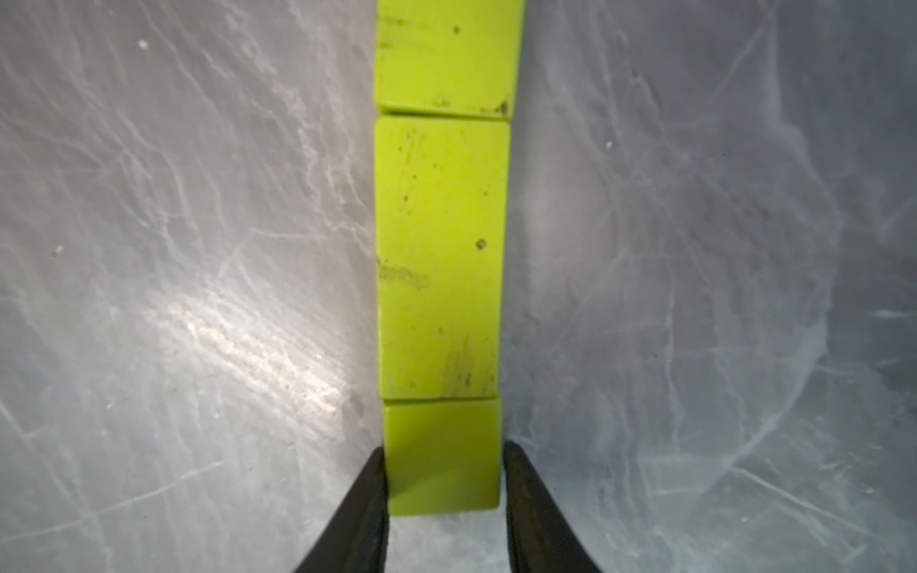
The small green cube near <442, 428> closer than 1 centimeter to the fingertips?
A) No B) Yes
A
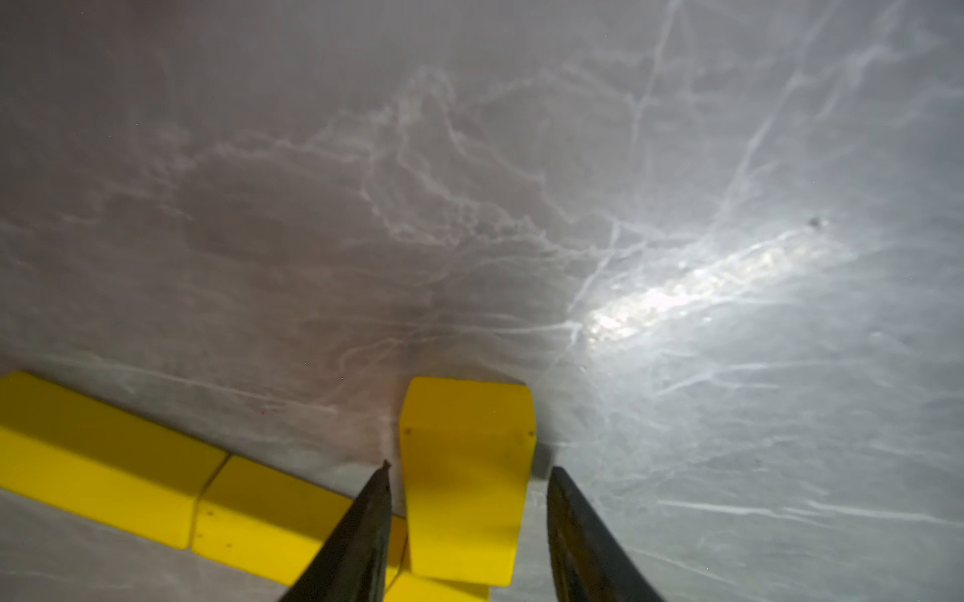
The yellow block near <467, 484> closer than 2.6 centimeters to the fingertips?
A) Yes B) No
A
